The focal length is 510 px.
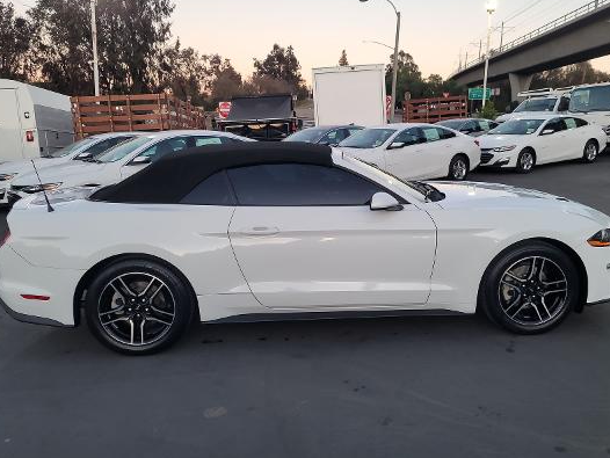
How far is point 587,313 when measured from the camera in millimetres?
4123

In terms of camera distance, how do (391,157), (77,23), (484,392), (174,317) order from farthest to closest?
(77,23)
(391,157)
(174,317)
(484,392)

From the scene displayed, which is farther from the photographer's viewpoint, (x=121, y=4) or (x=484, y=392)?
(x=121, y=4)

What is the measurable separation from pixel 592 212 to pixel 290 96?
1712 centimetres

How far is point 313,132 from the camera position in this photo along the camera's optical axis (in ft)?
44.3

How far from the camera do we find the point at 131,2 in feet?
141

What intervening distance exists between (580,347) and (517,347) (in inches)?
17.0

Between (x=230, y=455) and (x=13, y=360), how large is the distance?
2.08m

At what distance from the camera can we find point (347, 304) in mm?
3604

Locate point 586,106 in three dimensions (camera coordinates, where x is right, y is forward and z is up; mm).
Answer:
(9406, 16741, 4111)

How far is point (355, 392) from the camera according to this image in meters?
3.09

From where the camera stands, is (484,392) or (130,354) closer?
(484,392)

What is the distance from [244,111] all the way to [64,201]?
633 inches

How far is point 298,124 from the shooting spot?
1969cm

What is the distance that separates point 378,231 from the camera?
11.6 ft

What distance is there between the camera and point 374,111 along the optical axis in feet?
54.5

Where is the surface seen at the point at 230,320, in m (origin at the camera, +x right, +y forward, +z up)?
(-0.52, 3.63, -0.64)

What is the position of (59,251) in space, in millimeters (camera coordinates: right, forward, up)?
(-1662, 3536, -147)

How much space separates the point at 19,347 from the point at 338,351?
241cm

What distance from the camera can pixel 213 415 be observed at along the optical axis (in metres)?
2.92

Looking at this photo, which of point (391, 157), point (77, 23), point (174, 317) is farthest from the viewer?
point (77, 23)

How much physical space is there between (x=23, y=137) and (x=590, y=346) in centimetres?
1302

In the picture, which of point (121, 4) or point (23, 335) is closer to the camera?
point (23, 335)
